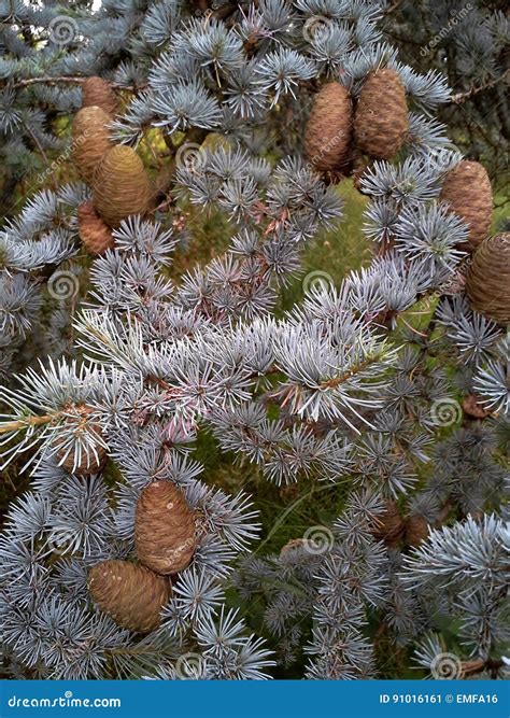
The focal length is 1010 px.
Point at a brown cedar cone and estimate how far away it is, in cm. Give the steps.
Pixel: (164, 529)
Opposite edges: (158, 481), (169, 573)
Span in the image = sqrt((169 - 158)^2 + (573 - 481)^2) = 93 px
Physical span ≈ 7.7 cm
Distance = focal length * physical span / span in the image = 1010 * 7.7 / 93 = 83.6 cm
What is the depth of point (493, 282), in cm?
86.3
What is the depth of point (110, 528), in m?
0.942
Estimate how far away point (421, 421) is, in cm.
110.0
